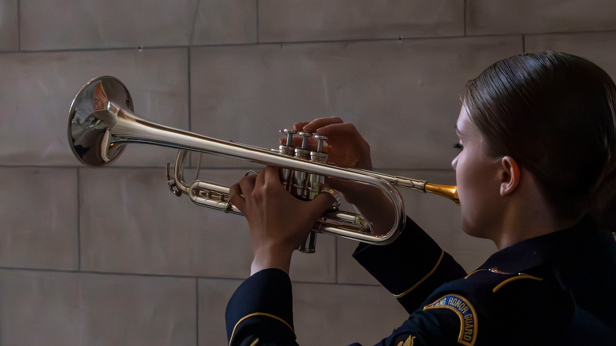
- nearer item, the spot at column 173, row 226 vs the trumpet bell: trumpet bell
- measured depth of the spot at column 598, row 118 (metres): 0.97
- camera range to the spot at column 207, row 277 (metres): 1.73
